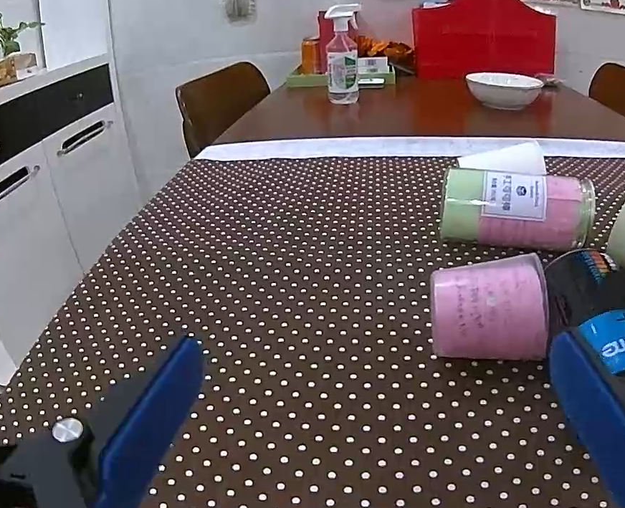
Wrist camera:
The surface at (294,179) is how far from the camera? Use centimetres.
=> Roughly 55.5 cm
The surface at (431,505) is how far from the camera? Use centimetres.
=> Roughly 18.7 cm
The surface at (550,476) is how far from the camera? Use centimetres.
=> Roughly 18.6 cm
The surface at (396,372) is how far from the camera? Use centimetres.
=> Roughly 27.1 cm
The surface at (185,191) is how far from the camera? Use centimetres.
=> Roughly 54.8 cm
